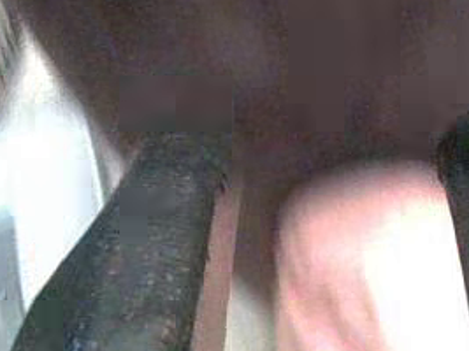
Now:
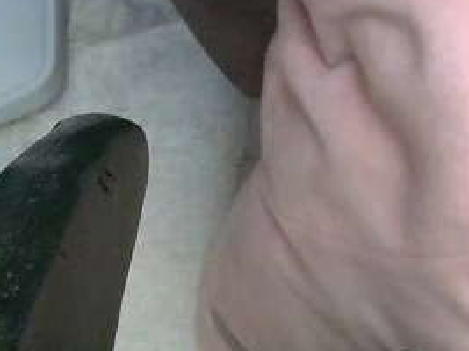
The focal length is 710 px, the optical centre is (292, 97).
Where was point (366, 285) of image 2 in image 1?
out of view
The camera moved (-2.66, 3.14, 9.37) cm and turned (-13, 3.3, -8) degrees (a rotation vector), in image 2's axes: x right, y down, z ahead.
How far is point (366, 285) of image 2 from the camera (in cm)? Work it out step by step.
Match in image 1: out of view, so can't triangulate
Depth by eye ≈ 22.2 cm
